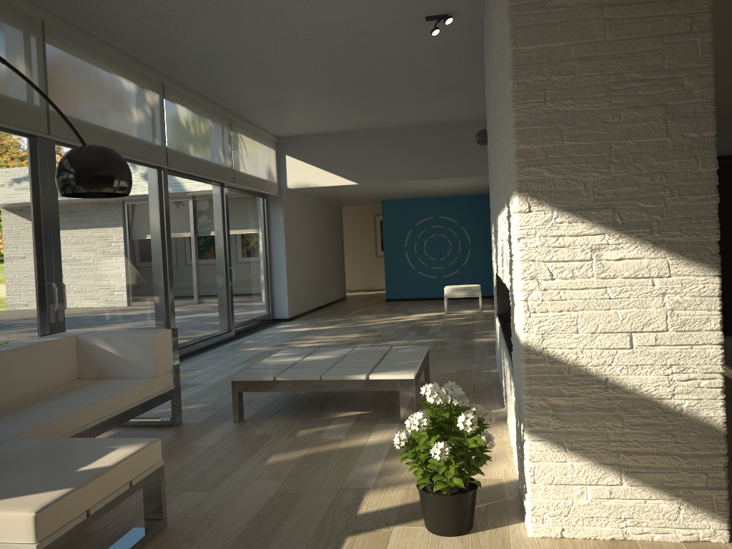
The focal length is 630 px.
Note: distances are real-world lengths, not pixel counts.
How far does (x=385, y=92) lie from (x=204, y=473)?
5.69 m

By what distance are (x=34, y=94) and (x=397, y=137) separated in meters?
6.24

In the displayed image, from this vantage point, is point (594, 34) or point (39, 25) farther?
point (39, 25)

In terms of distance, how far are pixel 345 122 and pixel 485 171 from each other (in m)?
2.31

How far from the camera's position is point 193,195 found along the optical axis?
7645 millimetres

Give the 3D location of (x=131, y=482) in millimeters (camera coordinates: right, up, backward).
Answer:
(-883, -811, -2383)

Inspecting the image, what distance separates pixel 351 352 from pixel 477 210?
8842 mm

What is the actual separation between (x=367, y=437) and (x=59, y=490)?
199 cm

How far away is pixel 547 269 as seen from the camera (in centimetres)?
233

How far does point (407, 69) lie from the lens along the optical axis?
688cm

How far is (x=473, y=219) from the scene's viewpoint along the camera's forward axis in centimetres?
1335

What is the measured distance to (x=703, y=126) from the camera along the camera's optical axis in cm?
222

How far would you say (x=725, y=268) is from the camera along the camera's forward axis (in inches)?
271

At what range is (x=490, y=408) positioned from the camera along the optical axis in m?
4.28

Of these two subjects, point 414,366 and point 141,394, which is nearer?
point 141,394

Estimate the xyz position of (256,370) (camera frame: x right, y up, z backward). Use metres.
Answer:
(-0.76, -0.73, -4.41)

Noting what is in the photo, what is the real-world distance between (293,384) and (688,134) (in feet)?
9.12

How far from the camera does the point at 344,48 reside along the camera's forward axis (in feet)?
19.9

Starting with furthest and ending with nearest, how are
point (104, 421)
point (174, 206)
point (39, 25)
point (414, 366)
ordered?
point (174, 206), point (39, 25), point (414, 366), point (104, 421)

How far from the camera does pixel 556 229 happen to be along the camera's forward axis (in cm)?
232

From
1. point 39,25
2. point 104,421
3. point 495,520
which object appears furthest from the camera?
point 39,25

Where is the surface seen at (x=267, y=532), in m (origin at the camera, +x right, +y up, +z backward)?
(-0.39, -1.06, -2.51)

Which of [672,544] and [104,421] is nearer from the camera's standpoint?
[672,544]
